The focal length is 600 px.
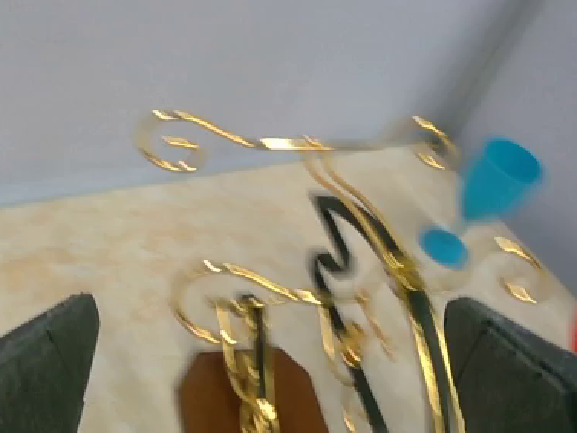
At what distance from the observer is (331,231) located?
1.333ft

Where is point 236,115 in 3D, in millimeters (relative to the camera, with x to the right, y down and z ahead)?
(-68, -130, 777)

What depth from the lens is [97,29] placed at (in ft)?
1.92

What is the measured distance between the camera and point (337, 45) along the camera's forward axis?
2.560 feet

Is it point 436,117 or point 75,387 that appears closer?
point 75,387

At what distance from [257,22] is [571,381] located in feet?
2.13

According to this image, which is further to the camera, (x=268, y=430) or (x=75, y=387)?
(x=268, y=430)

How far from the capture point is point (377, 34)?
808 millimetres

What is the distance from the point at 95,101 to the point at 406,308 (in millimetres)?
457

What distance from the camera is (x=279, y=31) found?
0.71 meters

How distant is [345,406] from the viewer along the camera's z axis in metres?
0.60

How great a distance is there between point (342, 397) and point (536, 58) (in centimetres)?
59.7

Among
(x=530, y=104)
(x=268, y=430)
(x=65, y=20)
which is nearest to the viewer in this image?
(x=268, y=430)

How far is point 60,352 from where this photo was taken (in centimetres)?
12.3

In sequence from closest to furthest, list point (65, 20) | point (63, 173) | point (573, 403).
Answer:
point (573, 403) → point (65, 20) → point (63, 173)

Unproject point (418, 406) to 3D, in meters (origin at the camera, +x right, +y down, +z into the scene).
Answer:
(0.137, 0.200, 0.629)

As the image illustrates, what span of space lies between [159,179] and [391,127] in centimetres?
42.1

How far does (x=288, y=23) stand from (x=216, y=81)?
10.9 cm

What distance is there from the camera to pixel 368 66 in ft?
2.77

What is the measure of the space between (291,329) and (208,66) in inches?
12.38

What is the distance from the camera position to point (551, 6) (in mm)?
865

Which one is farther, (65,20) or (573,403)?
(65,20)

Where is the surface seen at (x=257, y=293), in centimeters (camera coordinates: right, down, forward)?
(-3.5, 8.6, 66.9)
